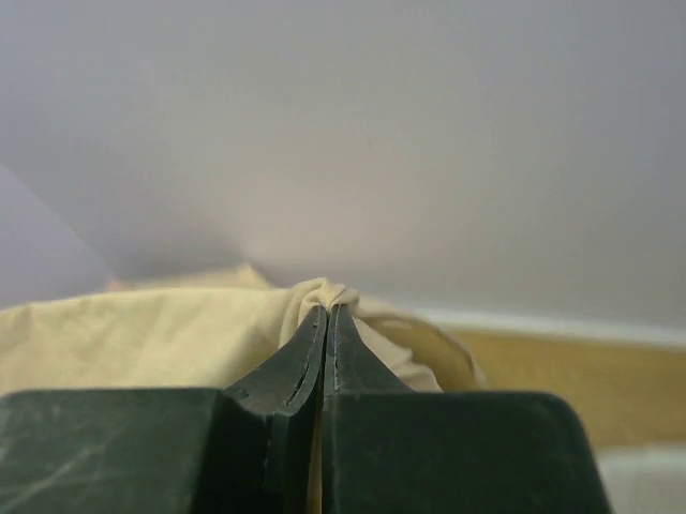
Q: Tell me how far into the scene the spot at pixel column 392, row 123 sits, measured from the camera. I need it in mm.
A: That's 460 mm.
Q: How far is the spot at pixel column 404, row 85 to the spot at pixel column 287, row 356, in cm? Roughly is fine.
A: Roughly 39 cm in a straight line.
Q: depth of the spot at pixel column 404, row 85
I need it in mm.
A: Close to 421 mm.
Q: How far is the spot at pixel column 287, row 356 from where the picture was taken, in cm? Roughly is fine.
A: Its depth is about 10 cm.
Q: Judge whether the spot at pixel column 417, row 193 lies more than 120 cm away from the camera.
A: No.
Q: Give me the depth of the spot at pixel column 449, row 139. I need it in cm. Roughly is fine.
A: Depth: 46 cm.
